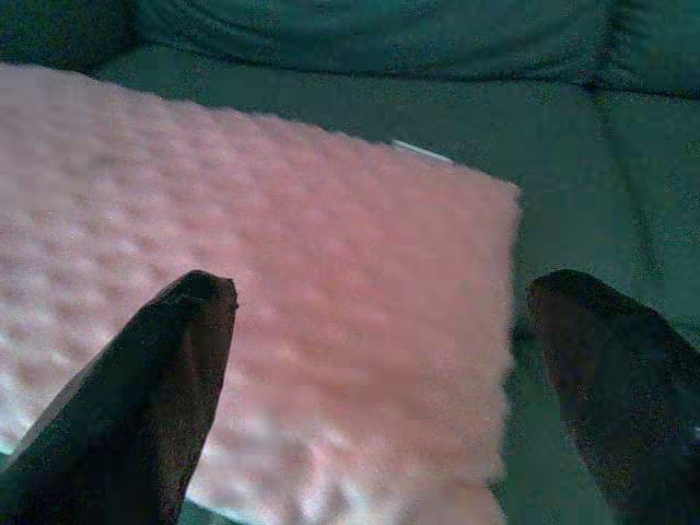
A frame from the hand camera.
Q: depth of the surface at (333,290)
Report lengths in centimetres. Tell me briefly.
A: Along the camera's viewing axis, the surface at (333,290) is 17.5 cm out.
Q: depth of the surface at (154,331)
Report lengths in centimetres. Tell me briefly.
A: Relative to the camera, the surface at (154,331) sits at a depth of 6.9 cm.
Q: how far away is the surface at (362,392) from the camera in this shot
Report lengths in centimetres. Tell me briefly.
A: The surface at (362,392) sits 15.1 cm from the camera.
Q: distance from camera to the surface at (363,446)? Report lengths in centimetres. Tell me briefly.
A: From the viewpoint of this photo, the surface at (363,446) is 13.8 cm away.
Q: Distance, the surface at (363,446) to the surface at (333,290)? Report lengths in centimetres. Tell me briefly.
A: The estimated distance from the surface at (333,290) to the surface at (363,446) is 6.1 cm.
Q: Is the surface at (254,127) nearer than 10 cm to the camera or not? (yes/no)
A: No
